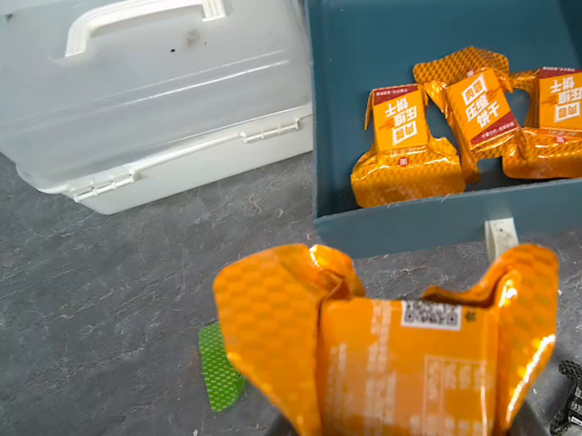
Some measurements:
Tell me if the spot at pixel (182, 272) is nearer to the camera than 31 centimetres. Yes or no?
no
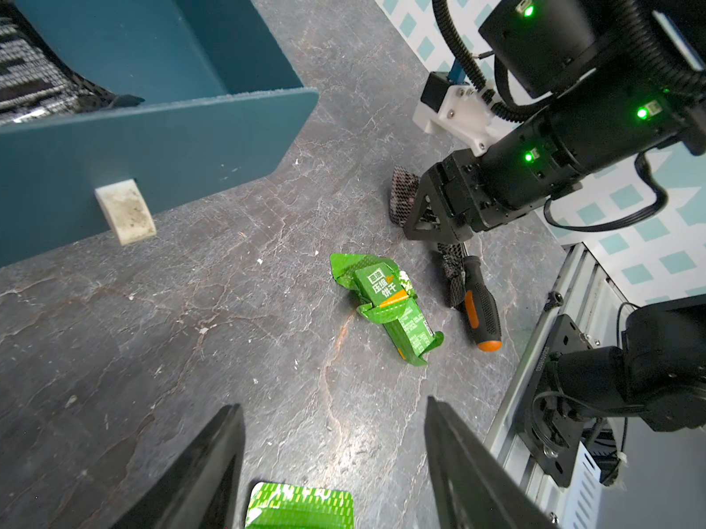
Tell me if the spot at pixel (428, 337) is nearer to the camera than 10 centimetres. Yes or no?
no
